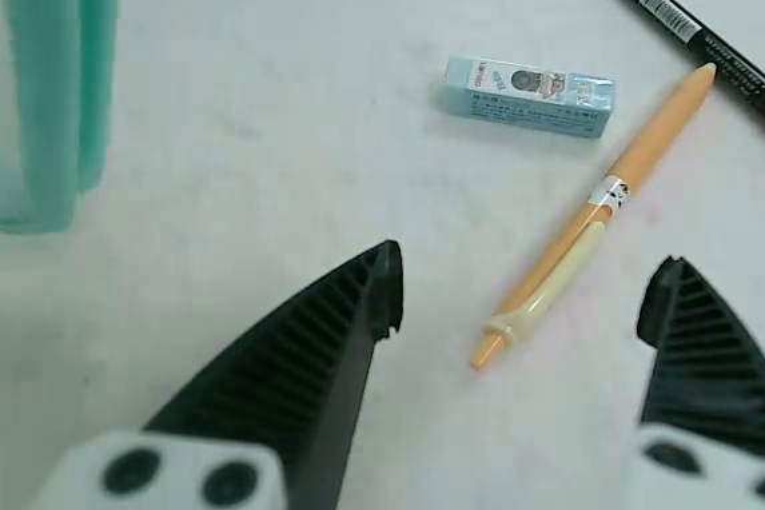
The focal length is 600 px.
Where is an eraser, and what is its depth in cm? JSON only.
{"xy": [530, 95], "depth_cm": 19.4}
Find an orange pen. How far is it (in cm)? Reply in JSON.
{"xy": [601, 210], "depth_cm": 18.1}
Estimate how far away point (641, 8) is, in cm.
23.2
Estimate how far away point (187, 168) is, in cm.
20.0
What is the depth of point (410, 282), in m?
0.18
